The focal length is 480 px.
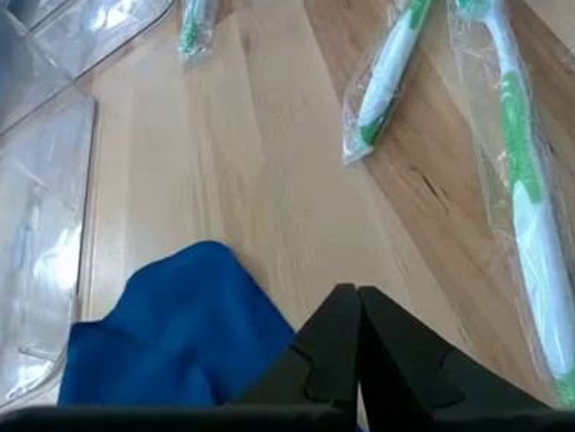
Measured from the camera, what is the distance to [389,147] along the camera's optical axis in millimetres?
197

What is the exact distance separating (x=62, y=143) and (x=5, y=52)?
0.107 meters

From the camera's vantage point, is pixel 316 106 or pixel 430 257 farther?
pixel 316 106

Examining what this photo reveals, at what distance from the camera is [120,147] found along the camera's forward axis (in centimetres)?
31.8

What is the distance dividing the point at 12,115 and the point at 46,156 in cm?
11.2

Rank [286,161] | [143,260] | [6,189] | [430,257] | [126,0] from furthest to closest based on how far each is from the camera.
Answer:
[126,0] → [6,189] → [143,260] → [286,161] → [430,257]

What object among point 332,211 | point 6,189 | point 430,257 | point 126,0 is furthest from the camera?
point 126,0

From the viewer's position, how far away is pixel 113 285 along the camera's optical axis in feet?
0.826

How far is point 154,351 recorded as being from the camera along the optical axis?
209mm

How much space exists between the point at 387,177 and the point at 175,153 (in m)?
0.139

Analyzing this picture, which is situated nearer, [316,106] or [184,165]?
[316,106]

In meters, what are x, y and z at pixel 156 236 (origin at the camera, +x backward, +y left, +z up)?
(-0.252, 0.067, -0.011)

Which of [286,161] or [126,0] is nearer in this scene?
[286,161]

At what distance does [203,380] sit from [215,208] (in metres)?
0.085

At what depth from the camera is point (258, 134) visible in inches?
9.74

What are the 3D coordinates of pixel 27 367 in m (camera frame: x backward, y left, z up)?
(-0.257, 0.136, -0.080)

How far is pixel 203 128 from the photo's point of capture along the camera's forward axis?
27.6 cm

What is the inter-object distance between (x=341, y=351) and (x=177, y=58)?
304 mm

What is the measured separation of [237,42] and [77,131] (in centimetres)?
14.5

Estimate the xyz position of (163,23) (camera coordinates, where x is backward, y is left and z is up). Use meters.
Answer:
(-0.376, 0.094, 0.147)

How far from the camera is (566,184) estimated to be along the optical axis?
149 mm

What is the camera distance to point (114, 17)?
0.435m

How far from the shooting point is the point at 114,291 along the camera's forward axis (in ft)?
0.814
